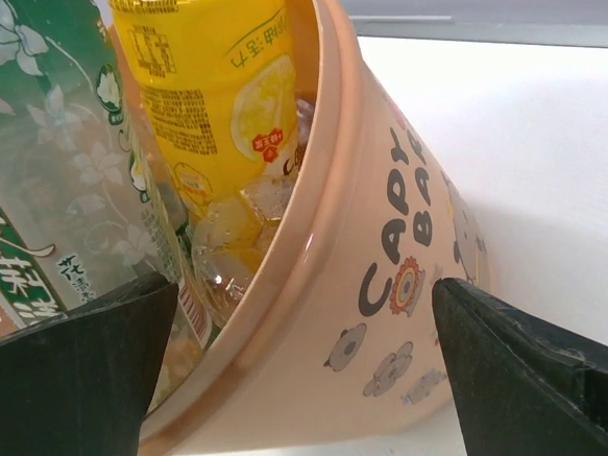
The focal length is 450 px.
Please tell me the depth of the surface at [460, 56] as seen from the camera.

About 17.1 in.

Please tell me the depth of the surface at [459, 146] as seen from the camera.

About 15.4 in.

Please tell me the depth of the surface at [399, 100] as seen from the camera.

About 18.1 in.

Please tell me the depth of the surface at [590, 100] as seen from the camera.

About 13.2 in.

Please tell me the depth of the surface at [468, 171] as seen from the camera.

About 14.8 in.

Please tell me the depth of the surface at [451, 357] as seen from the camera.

About 5.2 in.

